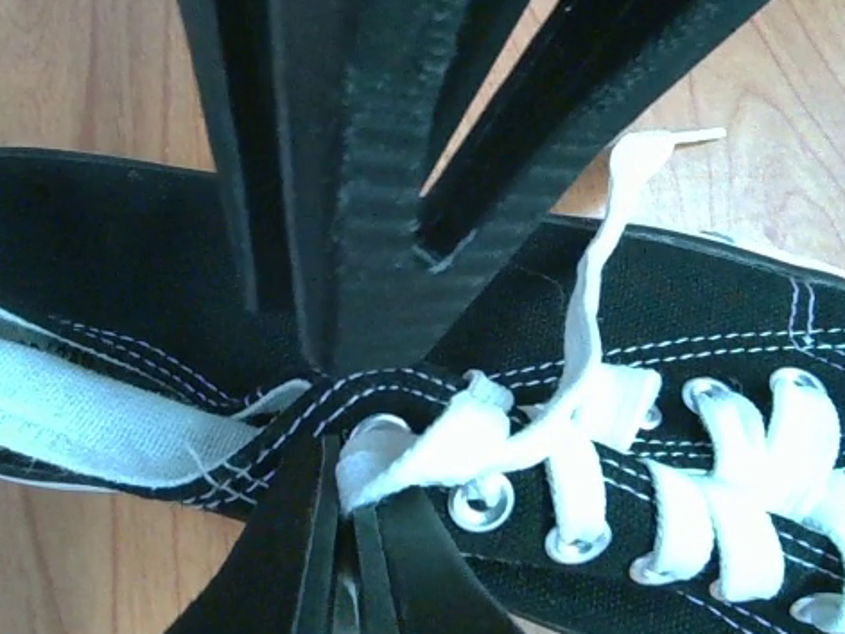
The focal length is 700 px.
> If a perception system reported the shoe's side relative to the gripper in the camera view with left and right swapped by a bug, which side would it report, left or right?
right
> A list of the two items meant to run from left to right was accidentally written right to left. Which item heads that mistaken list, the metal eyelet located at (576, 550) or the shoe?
the metal eyelet
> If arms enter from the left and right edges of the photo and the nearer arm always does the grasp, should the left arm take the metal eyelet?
no
